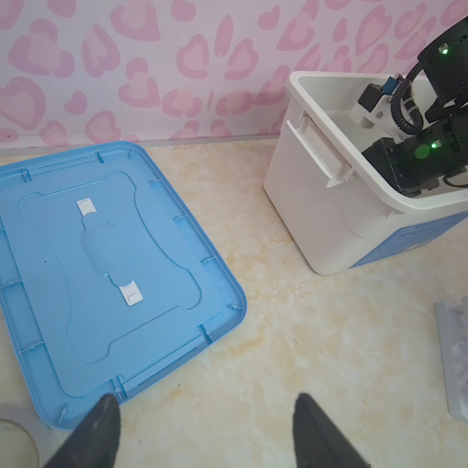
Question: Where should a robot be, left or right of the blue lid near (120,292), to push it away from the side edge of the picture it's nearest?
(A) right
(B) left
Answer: (B) left

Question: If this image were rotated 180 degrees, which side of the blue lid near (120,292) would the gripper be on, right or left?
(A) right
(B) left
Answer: (B) left

